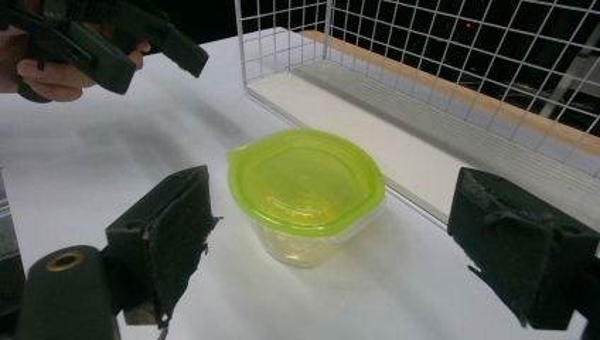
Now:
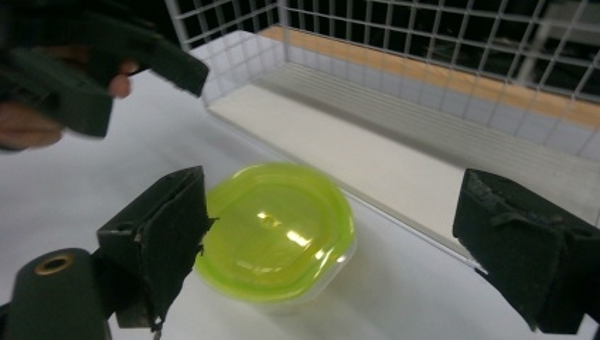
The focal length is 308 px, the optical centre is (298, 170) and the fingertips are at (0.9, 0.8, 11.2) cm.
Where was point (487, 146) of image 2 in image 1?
[508, 157]
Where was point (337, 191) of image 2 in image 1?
[370, 161]
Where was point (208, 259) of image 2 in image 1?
[245, 195]
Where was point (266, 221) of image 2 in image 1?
[301, 176]
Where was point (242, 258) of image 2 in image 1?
[276, 200]
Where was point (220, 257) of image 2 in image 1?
[256, 195]
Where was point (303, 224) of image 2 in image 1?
[334, 184]
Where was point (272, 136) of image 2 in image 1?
[304, 118]
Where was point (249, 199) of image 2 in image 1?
[286, 156]
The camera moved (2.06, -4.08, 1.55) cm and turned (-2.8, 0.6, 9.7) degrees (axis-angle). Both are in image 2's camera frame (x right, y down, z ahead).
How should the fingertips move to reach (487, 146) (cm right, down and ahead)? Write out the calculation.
Match in image 1: (508, 157)
Lens distortion: small
Without the rotation = (508, 157) rotated by (2.8, -0.6, -9.7) degrees = (498, 107)
Disparity in y = 107 − 146 = -39 px
Pixels from centre = 107 − 170 = -63 px
Depth = (focal length × move down − pixels from centre × move ahead) ÷ disparity = (308 × (-4.08) − (-63) × 1.55) ÷ (-39) = (-1256.64 − (-97.65)) ÷ (-39) = -1158.99 ÷ (-39) = 29.7 cm
Right of the camera ≈ 18.4 cm
Down from the camera ≈ -2.4 cm
From the fingertips = (right, down, depth) − fingertips = (18.4, -2.4, 29.7) − (0.9, 0.8, 11.2) = (17.5, -3.2, 18.5) cm
If I closed now, would that point be between the fingertips? no
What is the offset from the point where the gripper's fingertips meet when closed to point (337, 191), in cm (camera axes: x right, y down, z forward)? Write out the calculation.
Match in image 1: (370, 161)
Lens distortion: small
Without the rotation = (370, 161) rotated by (2.8, -0.6, -9.7) degrees = (363, 134)
Disparity in y = 134 − 191 = -57 px
Pixels from centre = 134 − 170 = -36 px
Depth = (focal length × move down − pixels from centre × move ahead) ÷ disparity = (308 × (-4.08) − (-36) × 1.55) ÷ (-57) = (-1256.64 − (-55.8)) ÷ (-57) = -1200.84 ÷ (-57) = 21.1 cm
Right of the camera = (x − centre x) × depth ÷ focal length = (337 − 298) × 21.1 ÷ 308 = 2.7 cm
Down from the camera = (y − centre y) × depth ÷ focal length = (191 − 170) × 21.1 ÷ 308 = 1.4 cm
From the fingertips = (right, down, depth) − fingertips = (2.7, 1.4, 21.1) − (0.9, 0.8, 11.2) = (1.8, 0.6, 9.9) cm
If I closed now, would that point be between the fingertips? no
